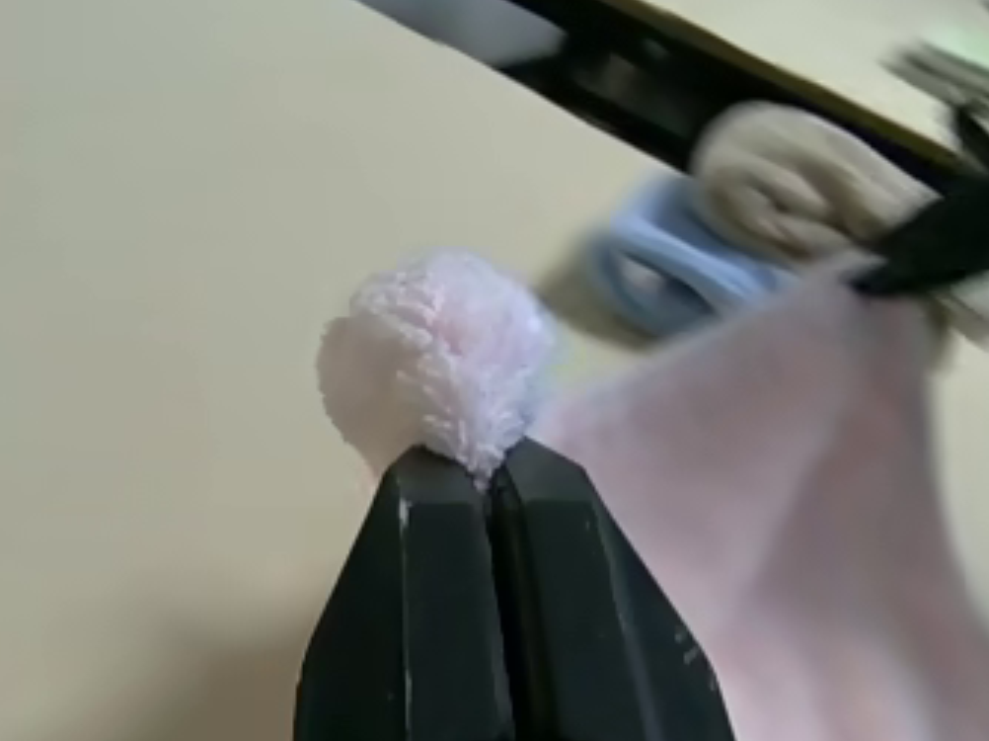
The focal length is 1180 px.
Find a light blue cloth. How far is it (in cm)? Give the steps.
Location: (664, 271)
Opposite edges: (632, 325), (714, 235)
Span in pixels = √((714 − 632)² + (325 − 235)²) = 122 px
Physical span ≈ 6.0 cm
Distance = focal length × physical span ÷ span in pixels = 1180 × 6.0 ÷ 122 = 58.0 cm
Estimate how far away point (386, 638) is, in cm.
9.7
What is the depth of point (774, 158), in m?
0.579
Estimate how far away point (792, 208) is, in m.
0.569
